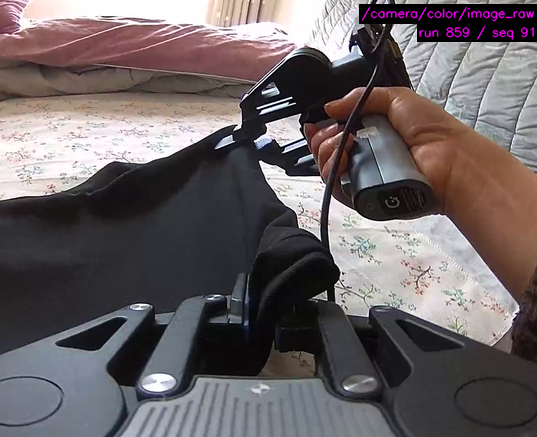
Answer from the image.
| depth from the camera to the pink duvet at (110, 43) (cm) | 68.2 |
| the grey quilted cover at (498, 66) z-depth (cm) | 76.3 |
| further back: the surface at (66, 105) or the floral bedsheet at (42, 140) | surface at (66, 105) |
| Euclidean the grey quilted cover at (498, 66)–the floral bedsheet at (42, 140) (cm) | 114.3 |
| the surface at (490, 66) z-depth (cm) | 78.8 |
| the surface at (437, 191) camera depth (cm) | 17.4 |
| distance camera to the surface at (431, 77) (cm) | 99.8 |
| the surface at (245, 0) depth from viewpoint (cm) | 219.1 |
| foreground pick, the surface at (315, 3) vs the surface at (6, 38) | surface at (6, 38) |
